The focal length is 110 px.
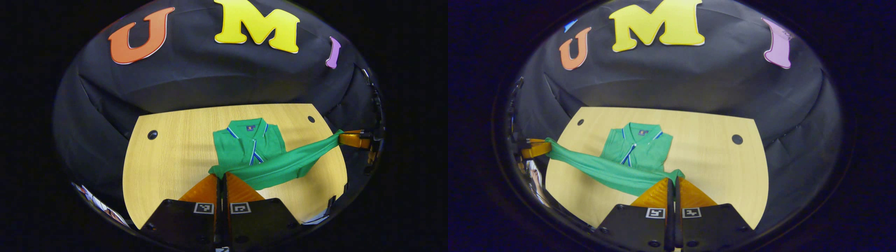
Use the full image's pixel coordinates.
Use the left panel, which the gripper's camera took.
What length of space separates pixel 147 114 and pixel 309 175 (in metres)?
0.802

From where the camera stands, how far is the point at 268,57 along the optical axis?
31.6 centimetres

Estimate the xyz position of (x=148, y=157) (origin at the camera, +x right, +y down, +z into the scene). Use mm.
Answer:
(-290, 130, 353)

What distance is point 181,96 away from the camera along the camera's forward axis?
0.431 m

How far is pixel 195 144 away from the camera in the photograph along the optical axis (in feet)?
1.303

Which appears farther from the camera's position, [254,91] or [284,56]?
[254,91]

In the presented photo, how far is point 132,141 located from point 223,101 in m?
0.479

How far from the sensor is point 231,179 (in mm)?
122

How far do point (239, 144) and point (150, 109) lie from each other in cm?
45.1

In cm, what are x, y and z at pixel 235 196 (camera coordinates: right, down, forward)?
(1.1, 7.3, 8.6)

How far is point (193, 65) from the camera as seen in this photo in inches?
12.77

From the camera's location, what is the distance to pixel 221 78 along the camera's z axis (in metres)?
0.387

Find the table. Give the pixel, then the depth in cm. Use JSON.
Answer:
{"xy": [168, 158], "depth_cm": 35.7}

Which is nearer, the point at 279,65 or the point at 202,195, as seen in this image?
the point at 202,195

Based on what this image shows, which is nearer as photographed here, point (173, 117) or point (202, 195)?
point (202, 195)

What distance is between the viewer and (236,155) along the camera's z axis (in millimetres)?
365

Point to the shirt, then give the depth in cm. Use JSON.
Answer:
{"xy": [245, 147], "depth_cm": 37.9}

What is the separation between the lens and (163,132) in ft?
1.403
